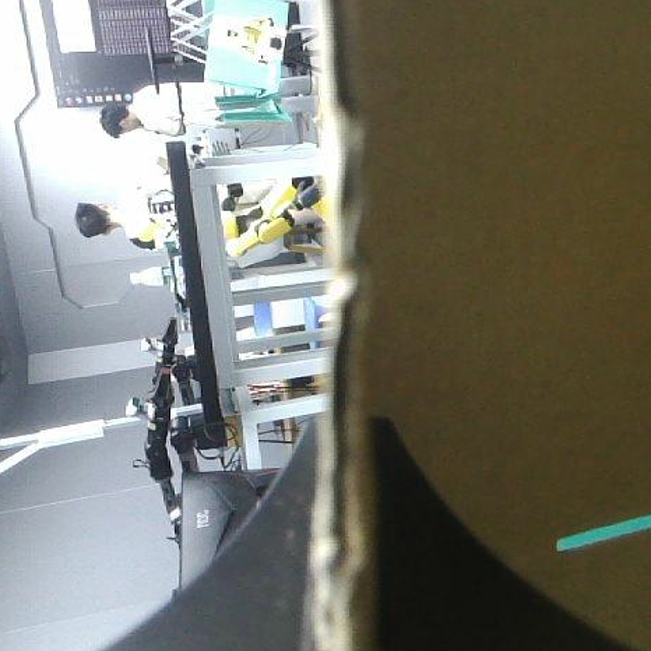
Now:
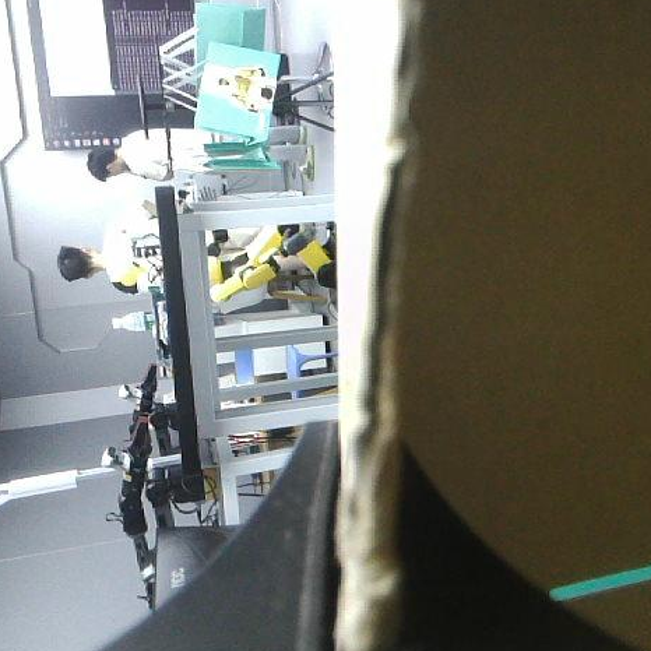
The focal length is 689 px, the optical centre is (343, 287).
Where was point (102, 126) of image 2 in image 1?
[113, 81]
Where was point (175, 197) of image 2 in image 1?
[187, 153]
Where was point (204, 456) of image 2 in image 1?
[225, 405]
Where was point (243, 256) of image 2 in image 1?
[258, 210]
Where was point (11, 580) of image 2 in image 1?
[46, 525]
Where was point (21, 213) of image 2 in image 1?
[38, 170]
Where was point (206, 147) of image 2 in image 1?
[217, 100]
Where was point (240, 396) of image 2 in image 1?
[260, 347]
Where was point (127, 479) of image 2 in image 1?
[152, 428]
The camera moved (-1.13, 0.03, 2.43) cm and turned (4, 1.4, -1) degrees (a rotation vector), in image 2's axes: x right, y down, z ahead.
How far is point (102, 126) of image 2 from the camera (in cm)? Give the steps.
Match in image 1: (113, 81)
Lens distortion: small
With the camera's turn undone = (113, 81) rotated by (-4, -1.4, 1) degrees = (102, 127)
Shift in y = 127 - 126 = 1 px, too small to triangulate
Depth: about 533.2 cm
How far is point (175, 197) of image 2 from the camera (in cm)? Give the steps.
Match in image 1: (187, 153)
Lens distortion: small
With the camera's turn undone = (187, 153) rotated by (-4, -1.4, 1) degrees = (173, 199)
Shift in x = 173 - 175 = -2 px, too small to triangulate
Depth: about 180.4 cm
